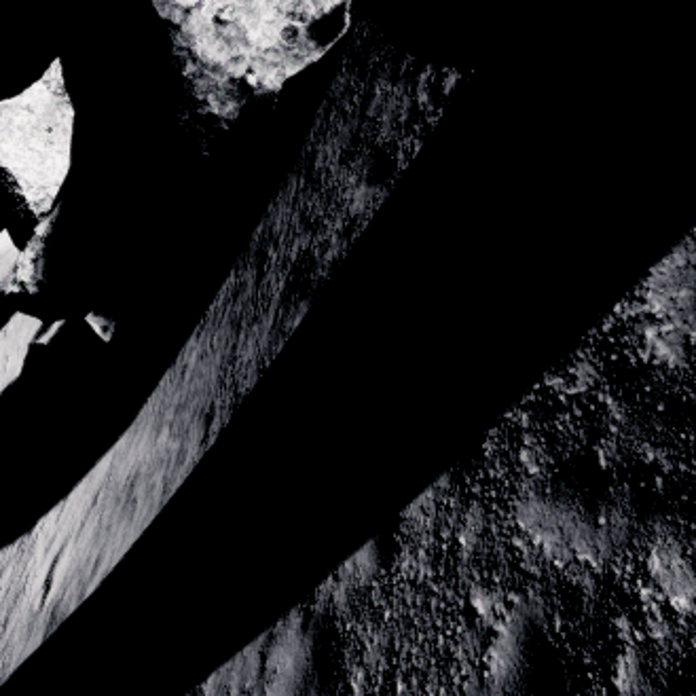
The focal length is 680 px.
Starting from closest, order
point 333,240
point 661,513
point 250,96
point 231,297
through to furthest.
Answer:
point 661,513, point 333,240, point 250,96, point 231,297

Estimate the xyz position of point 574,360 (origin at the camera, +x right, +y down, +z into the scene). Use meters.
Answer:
(1.47, 0.10, 4.92)

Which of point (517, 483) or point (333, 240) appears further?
point (333, 240)

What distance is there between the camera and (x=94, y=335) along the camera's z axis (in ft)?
57.2

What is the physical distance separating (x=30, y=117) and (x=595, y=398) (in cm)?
3425

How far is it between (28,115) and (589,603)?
115 ft

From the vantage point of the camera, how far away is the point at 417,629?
485cm

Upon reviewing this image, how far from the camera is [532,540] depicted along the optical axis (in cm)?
440

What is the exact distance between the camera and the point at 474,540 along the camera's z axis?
484 centimetres

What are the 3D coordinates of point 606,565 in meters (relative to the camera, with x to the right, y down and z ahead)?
(1.32, 1.16, 3.84)

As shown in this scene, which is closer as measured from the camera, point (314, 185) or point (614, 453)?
point (614, 453)

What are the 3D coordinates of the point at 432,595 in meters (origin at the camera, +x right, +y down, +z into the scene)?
(0.56, 1.76, 4.91)

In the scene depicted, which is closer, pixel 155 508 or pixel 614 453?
pixel 614 453

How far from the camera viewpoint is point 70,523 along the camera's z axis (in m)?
17.8

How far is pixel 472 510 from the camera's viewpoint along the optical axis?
5.04 m

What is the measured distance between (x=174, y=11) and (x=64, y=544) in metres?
13.4

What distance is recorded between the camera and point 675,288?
14.6ft

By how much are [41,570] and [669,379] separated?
1799 centimetres

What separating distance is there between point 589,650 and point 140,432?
49.5 feet

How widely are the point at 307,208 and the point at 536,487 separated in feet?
31.7

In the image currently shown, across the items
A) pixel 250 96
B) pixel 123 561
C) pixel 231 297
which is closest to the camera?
pixel 123 561

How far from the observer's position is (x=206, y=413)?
13.1 meters

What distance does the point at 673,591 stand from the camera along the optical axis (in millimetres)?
3452
